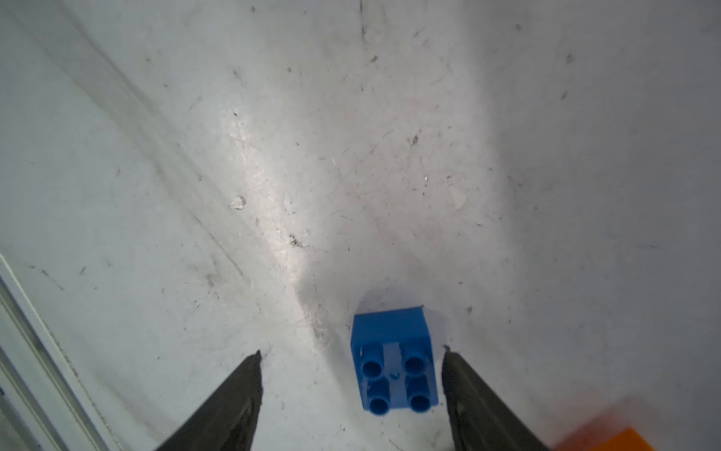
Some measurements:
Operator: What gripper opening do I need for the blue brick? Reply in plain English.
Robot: About 3.1 cm.
